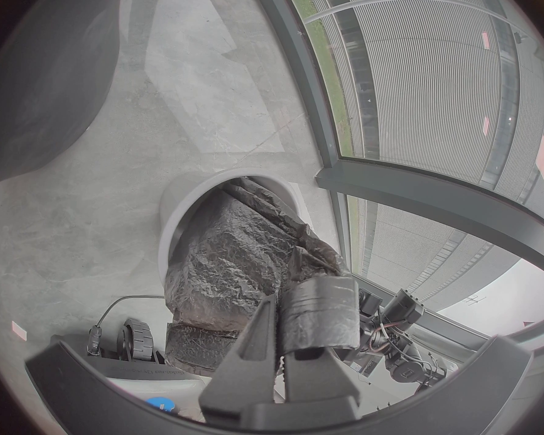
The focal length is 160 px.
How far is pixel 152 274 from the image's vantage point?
0.343 metres

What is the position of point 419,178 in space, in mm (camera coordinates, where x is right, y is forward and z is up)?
(523, 423, 138)

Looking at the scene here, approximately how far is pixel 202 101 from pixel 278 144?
264mm

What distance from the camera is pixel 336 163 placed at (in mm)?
670

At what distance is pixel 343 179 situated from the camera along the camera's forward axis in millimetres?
596

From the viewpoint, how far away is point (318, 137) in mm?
585

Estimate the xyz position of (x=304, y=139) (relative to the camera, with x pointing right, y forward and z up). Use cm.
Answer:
(11.9, 55.2, 29.5)

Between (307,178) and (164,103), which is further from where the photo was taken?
(307,178)

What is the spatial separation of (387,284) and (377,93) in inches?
63.93

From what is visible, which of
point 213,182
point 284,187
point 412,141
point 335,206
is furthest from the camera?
point 335,206

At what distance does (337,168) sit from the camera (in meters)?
0.649

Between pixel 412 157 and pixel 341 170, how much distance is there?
289mm

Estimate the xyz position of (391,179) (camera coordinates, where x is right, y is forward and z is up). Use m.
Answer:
(0.437, 0.486, 0.139)

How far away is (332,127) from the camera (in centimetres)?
56.8

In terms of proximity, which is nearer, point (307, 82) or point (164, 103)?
point (164, 103)

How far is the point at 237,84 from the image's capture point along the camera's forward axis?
12.80 inches

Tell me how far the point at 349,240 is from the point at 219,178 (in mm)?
1205

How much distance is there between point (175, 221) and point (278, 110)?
463 mm

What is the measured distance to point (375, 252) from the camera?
103.9 centimetres

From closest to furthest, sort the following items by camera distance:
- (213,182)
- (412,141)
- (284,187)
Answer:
(213,182), (284,187), (412,141)

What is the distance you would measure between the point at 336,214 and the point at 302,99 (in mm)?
654

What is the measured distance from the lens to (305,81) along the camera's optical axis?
419 mm

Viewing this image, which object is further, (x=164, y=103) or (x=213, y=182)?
(x=164, y=103)
